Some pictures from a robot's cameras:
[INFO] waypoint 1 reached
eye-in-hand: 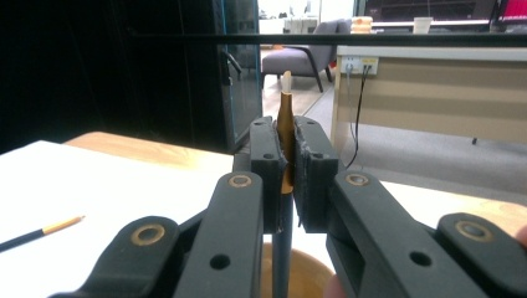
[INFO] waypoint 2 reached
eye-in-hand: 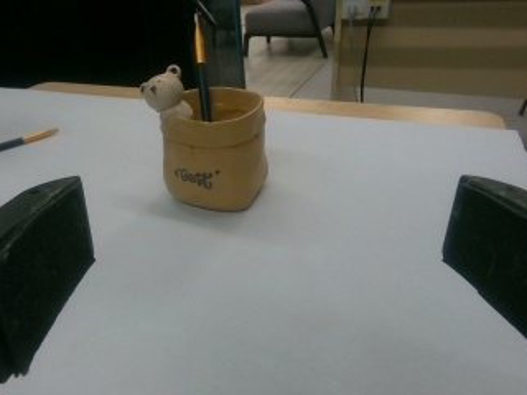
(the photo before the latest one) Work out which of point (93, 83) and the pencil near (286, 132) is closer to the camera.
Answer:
pencil near (286, 132)
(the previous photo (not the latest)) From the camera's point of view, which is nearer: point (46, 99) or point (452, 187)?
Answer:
point (46, 99)
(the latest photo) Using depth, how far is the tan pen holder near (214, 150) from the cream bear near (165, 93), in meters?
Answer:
0.051
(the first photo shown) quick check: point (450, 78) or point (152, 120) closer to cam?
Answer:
point (450, 78)
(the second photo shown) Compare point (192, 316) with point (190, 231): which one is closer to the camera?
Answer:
point (192, 316)
